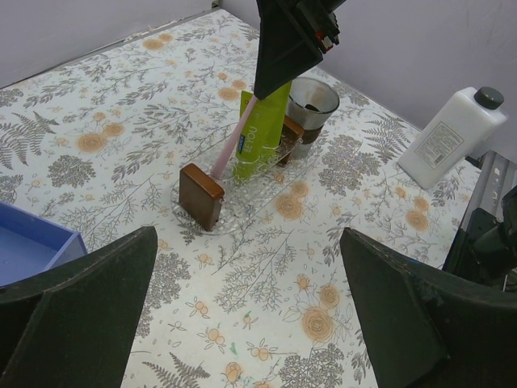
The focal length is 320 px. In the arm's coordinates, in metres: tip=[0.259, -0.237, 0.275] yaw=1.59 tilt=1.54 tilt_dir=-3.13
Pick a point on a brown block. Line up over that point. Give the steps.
Brown block: pixel (202, 194)
Going straight down, the gripper lands at: (203, 353)
Offset right in the picture ≈ -0.024 m
Offset up in the picture ≈ 0.157 m
Picture right, in the arm's axes = (cos(yaw), sin(yaw)) = (cos(1.59), sin(1.59)) = (-0.019, 1.000)
Picture up, in the arm's axes = (-sin(yaw), cos(yaw)) = (-1.000, -0.019)
Move = offset right · picture right + offset up · picture up = -0.024 · (-0.019, 1.000) + 0.157 · (-1.000, -0.019) = (-0.157, -0.027) m
Target = tip + move = (0.259, -0.237) + (-0.157, -0.027) = (0.102, -0.264) m
Distance to move = √((-0.157)² + (-0.027)²) = 0.159 m
Already lined up (within 0.02 m)? 0.159 ≥ 0.02, so no
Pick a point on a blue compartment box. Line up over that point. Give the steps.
Blue compartment box: pixel (36, 246)
Going straight down, the gripper lands at: (203, 353)
Offset right in the picture ≈ -0.208 m
Offset up in the picture ≈ 0.103 m
Picture right, in the arm's axes = (cos(yaw), sin(yaw)) = (cos(1.59), sin(1.59)) = (-0.019, 1.000)
Picture up, in the arm's axes = (-sin(yaw), cos(yaw)) = (-1.000, -0.019)
Move = offset right · picture right + offset up · picture up = -0.208 · (-0.019, 1.000) + 0.103 · (-1.000, -0.019) = (-0.099, -0.210) m
Target = tip + move = (0.259, -0.237) + (-0.099, -0.210) = (0.160, -0.447) m
Distance to move = √((-0.099)² + (-0.210)²) = 0.232 m
Already lined up (within 0.02 m)? 0.232 ≥ 0.02, so no
